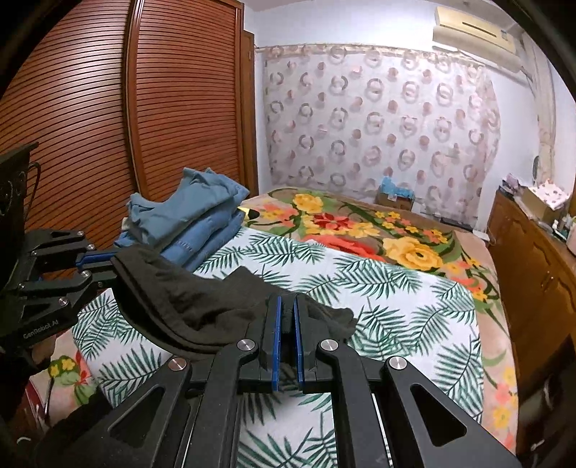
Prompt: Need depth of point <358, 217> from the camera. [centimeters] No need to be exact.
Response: 120 centimeters.

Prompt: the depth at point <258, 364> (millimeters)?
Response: 73 millimeters.

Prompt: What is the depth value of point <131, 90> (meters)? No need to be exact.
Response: 0.54 meters.

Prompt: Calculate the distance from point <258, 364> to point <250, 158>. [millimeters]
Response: 1774 millimeters.

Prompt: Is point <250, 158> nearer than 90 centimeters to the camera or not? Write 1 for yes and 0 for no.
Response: 0

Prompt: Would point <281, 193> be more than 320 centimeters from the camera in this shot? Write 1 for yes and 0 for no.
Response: 0

